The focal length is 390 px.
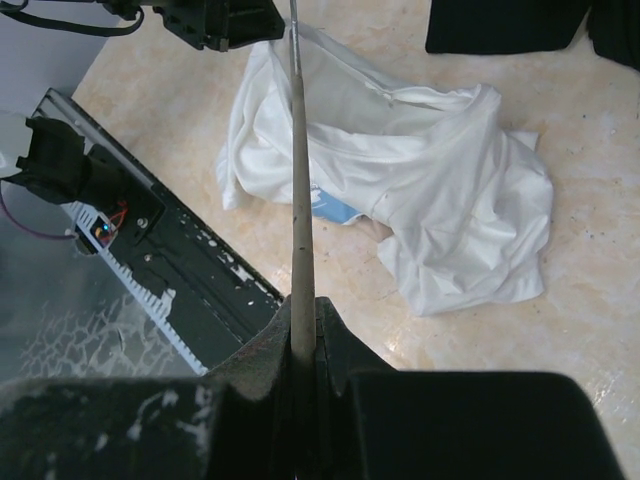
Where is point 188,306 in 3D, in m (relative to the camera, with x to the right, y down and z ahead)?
(-0.160, 0.077, 0.475)

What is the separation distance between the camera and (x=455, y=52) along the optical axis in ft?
1.32

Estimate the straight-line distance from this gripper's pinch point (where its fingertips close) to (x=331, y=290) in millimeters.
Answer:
264

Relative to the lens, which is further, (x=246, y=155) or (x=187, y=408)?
(x=246, y=155)

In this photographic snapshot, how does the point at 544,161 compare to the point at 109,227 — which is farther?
the point at 109,227

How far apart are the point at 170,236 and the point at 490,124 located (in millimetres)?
398

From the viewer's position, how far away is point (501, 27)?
381 millimetres

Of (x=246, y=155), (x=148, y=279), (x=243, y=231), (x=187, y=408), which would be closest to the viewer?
(x=187, y=408)

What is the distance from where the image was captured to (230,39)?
0.935ft

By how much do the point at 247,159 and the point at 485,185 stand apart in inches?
9.29

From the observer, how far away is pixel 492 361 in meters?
0.34

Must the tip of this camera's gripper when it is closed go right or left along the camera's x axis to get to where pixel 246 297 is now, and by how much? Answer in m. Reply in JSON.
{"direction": "left", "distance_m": 0.080}

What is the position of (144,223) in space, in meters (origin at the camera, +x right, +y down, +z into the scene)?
(-0.238, -0.027, 0.530)

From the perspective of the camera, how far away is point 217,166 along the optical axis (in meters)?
0.47

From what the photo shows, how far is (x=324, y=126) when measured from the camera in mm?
356

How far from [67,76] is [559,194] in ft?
2.69

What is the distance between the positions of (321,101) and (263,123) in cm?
6.6

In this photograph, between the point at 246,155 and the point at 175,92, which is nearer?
the point at 246,155

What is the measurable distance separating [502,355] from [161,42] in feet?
2.10

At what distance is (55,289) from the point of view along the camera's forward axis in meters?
0.58

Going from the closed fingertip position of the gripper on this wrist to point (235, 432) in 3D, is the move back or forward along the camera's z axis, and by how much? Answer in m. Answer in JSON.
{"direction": "back", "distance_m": 0.117}

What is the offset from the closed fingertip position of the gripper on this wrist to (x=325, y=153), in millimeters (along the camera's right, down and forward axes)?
(9, -101, 203)

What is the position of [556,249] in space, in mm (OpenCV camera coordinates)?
(204, 5, 335)

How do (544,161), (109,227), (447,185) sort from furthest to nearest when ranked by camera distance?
1. (109,227)
2. (544,161)
3. (447,185)

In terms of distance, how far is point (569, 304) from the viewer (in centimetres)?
32.3

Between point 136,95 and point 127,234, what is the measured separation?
231mm

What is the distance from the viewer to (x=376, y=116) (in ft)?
1.24
